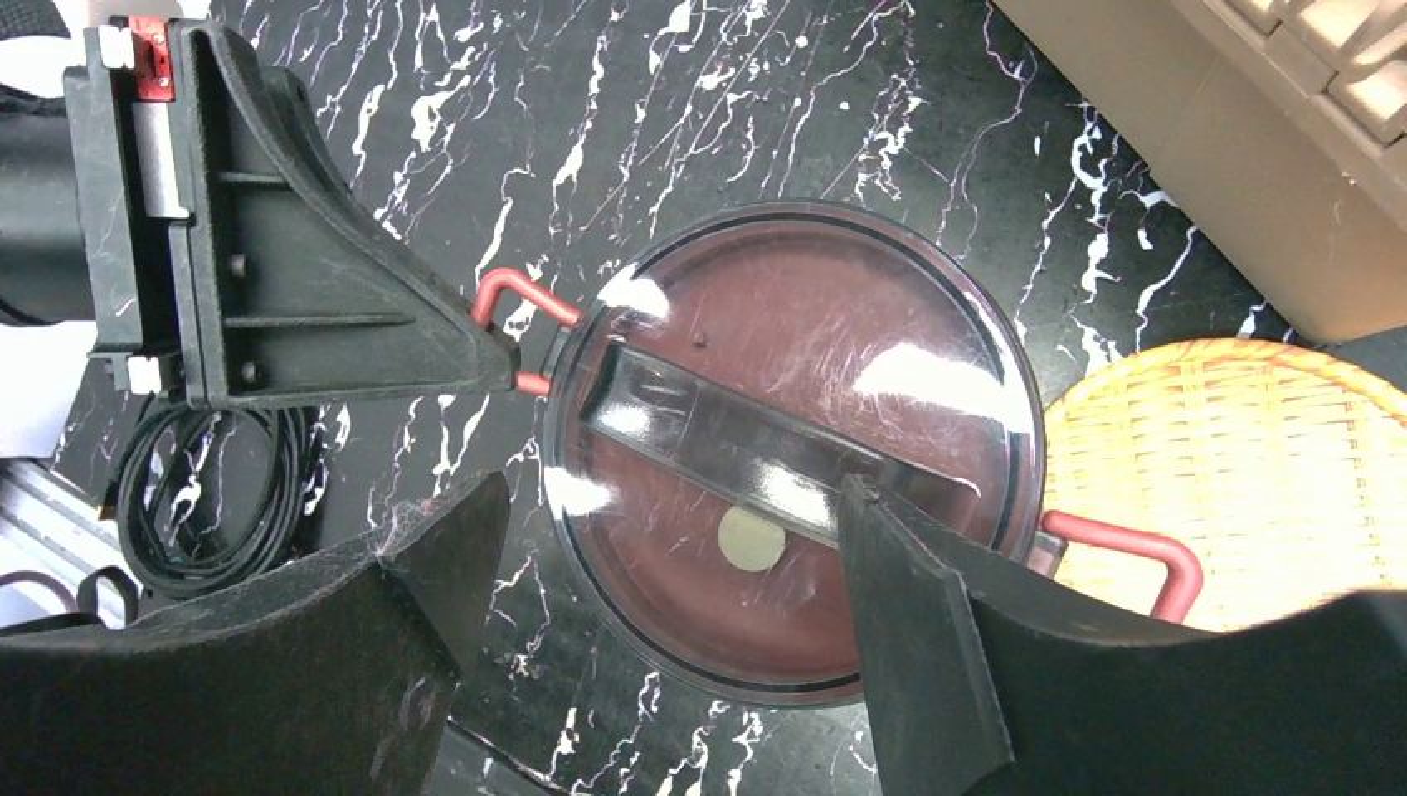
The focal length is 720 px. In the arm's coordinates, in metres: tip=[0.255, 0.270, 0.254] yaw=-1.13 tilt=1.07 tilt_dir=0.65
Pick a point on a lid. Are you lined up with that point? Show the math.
Lid: pixel (788, 357)
Spot straight below the gripper: (708, 494)
Gap right in the picture ≈ 0.012 m
Gap up in the picture ≈ 0.040 m
Picture right, in the arm's axes = (cos(yaw), sin(yaw)) = (cos(-1.13), sin(-1.13)) = (0.427, -0.904)
Picture up, in the arm's axes = (-sin(yaw), cos(yaw)) = (0.904, 0.427)
Move = gap right × picture right + gap up × picture up = 0.012 × (0.427, -0.904) + 0.040 × (0.904, 0.427) = (0.041, 0.006) m
New position = tip + move = (0.255, 0.270) + (0.041, 0.006) = (0.296, 0.276) m
Distance to move = √(0.041² + 0.006²) = 0.041 m
Lined up (within 0.02 m)? 0.041 ≥ 0.02, so no
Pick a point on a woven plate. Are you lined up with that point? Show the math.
Woven plate: pixel (1228, 440)
Spot straight below the gripper: (708, 494)
Gap right in the picture ≈ 0.164 m
Gap up in the picture ≈ 0.026 m
Picture right, in the arm's axes = (cos(yaw), sin(yaw)) = (cos(-1.13), sin(-1.13)) = (0.427, -0.904)
Picture up, in the arm's axes = (-sin(yaw), cos(yaw)) = (0.904, 0.427)
Move = gap right × picture right + gap up × picture up = 0.164 × (0.427, -0.904) + 0.026 × (0.904, 0.427) = (0.094, -0.137) m
New position = tip + move = (0.255, 0.270) + (0.094, -0.137) = (0.349, 0.133) m
Distance to move = √(0.094² + (-0.137)²) = 0.166 m
Lined up (within 0.02 m)? 0.166 ≥ 0.02, so no
